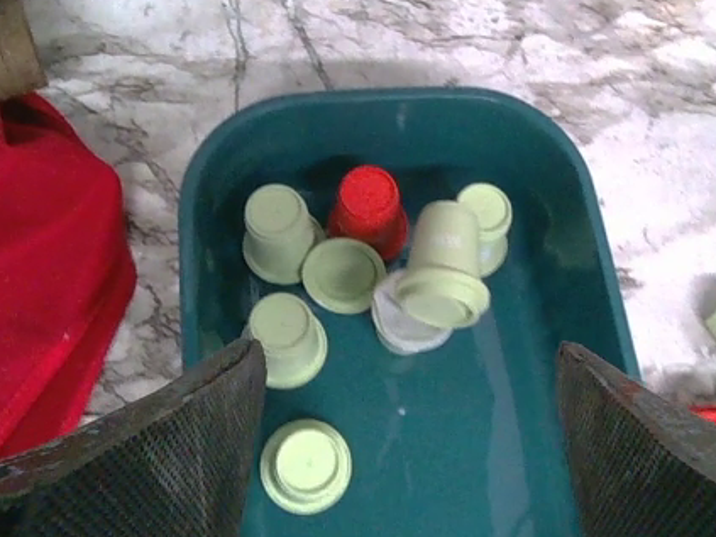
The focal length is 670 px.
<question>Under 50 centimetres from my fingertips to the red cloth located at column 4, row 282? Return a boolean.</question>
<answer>true</answer>
